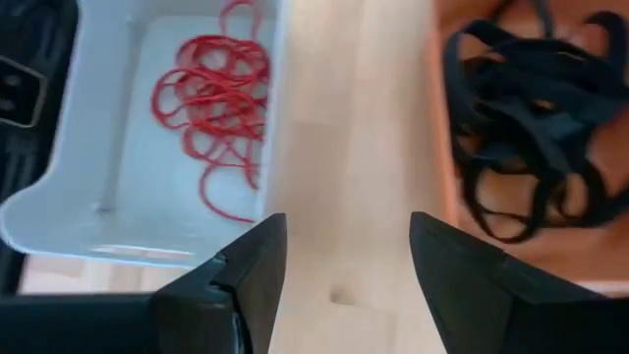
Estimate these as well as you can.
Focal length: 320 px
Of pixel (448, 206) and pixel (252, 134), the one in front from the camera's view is pixel (448, 206).
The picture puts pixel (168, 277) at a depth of 23.5cm.
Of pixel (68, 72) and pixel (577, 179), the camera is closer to pixel (577, 179).
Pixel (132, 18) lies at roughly 24.3cm from the camera.
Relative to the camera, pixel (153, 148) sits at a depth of 24.6cm.
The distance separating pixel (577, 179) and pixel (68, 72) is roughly 39.9cm.
